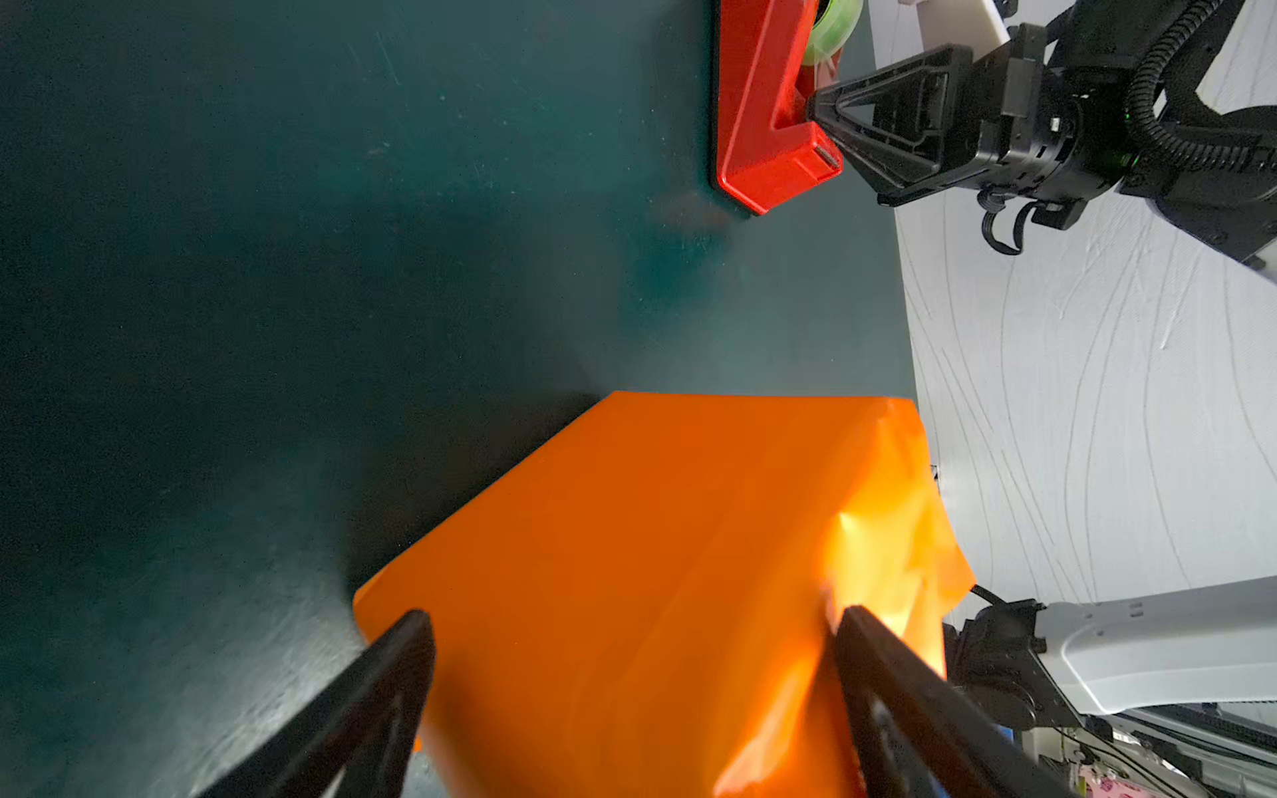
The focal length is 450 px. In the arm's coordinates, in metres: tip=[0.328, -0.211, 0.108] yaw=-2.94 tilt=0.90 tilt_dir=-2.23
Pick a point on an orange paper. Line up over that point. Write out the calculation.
Orange paper: pixel (622, 553)
Where the gripper would land: (633, 642)
Offset right in the image ≈ 0.013 m (measured parallel to the ground, though from here the point appears left of the landing spot)
Offset up in the image ≈ 0.012 m
Image right, in the arm's axes = (cos(yaw), sin(yaw)) = (cos(-2.94), sin(-2.94)) = (-0.980, -0.200)
Image up, in the arm's axes = (-sin(yaw), cos(yaw)) = (0.200, -0.980)
Move = offset right * image right + offset up * image up = 0.013 * (-0.980, -0.200) + 0.012 * (0.200, -0.980) = (-0.010, -0.014) m
Target = tip + move = (0.328, -0.211) + (-0.010, -0.014) = (0.318, -0.225) m
Length of the move = sqrt((-0.010)^2 + (-0.014)^2) = 0.017 m
Already lined up (within 0.02 m)? 0.017 < 0.02, so yes
